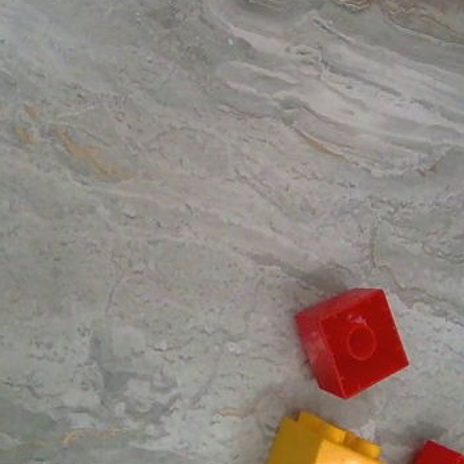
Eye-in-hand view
Does moving the yellow-orange brick @ (322, 459) to the image centre require decreasing its x-coordinate? -> yes
Once the picture is rotated 180 degrees, which would have the larger top-origin y pixel value, the red brick @ (352, 341) or the yellow-orange brick @ (322, 459)? -> the red brick
If the items were listed from top to bottom as they appear in the image, would the red brick @ (352, 341) come after the yellow-orange brick @ (322, 459)? -> no
